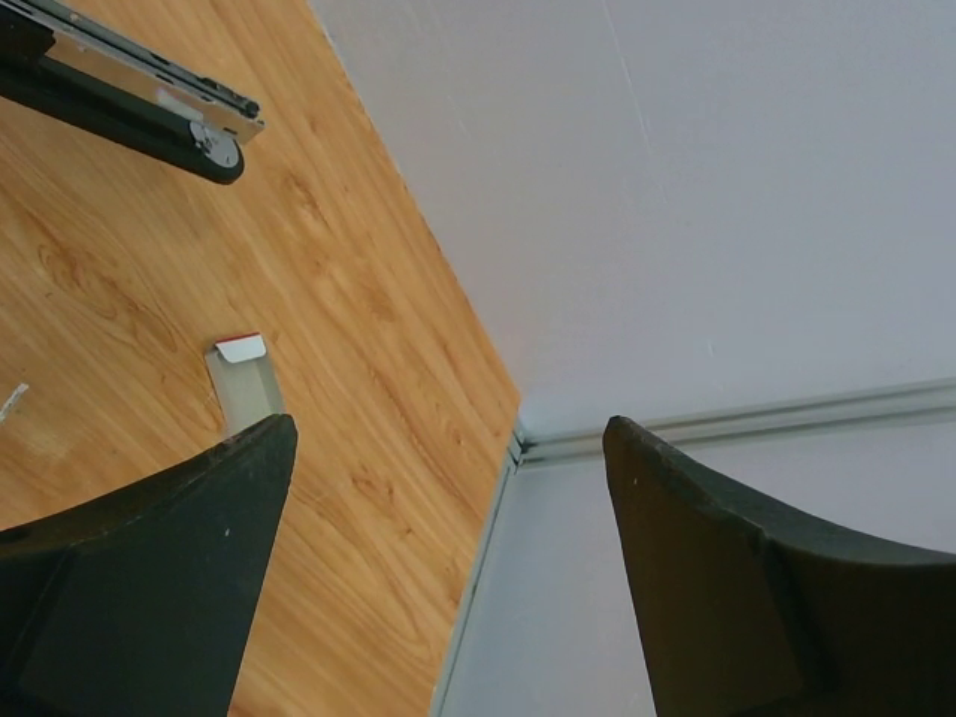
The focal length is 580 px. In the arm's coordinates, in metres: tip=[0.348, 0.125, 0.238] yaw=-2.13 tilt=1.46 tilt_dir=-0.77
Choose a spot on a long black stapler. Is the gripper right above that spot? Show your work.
Long black stapler: pixel (67, 67)
Going straight down, the gripper lands at: (4, 515)
Error right in the picture ≈ -0.068 m (measured in the arm's xy plane; from this camera angle, the point appears right of the landing spot)
Error up in the picture ≈ 0.147 m
Picture right, in the arm's axes = (cos(yaw), sin(yaw)) = (cos(-2.13), sin(-2.13)) = (-0.531, -0.848)
Picture up, in the arm's axes = (-sin(yaw), cos(yaw)) = (0.848, -0.531)
Move = error right · picture right + error up · picture up = -0.068 · (-0.531, -0.848) + 0.147 · (0.848, -0.531) = (0.161, -0.020) m
Goal = tip + move = (0.348, 0.125) + (0.161, -0.020) = (0.509, 0.105) m
Distance to move = √(0.161² + (-0.020)²) = 0.162 m
Lined up (within 0.02 m)? 0.162 ≥ 0.02, so no
